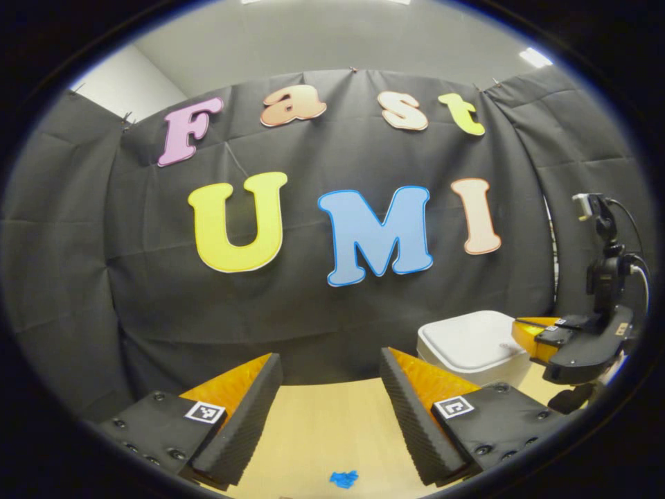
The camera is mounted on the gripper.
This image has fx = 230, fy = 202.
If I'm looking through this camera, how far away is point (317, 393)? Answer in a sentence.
From the viewpoint of this photo, point (317, 393) is 22.4 inches away.
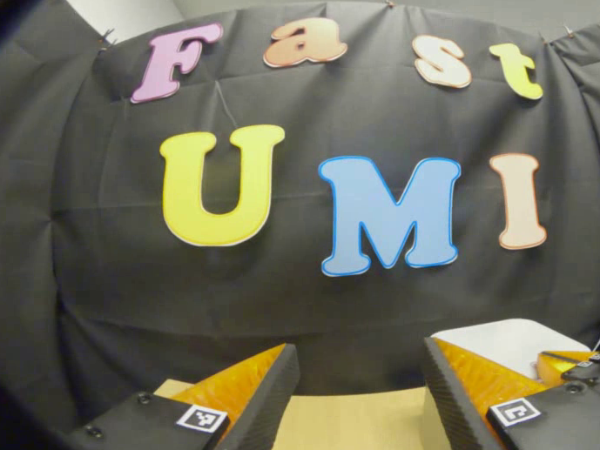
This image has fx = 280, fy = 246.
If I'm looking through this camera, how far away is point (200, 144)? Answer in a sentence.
From the viewpoint of this photo, point (200, 144) is 28.1 inches away.
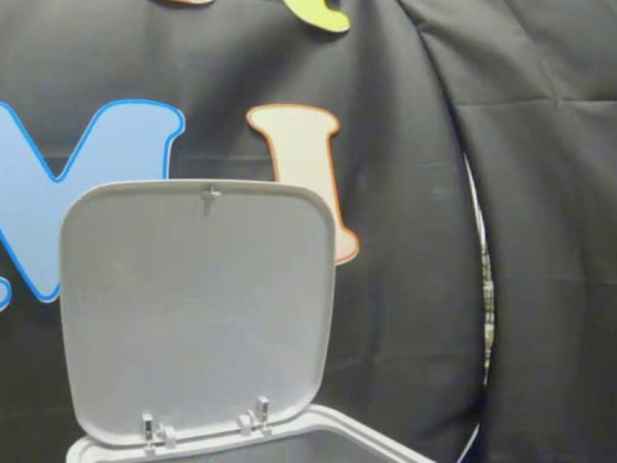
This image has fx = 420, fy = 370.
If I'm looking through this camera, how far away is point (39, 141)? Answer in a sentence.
From the viewpoint of this photo, point (39, 141) is 17.8 inches away.
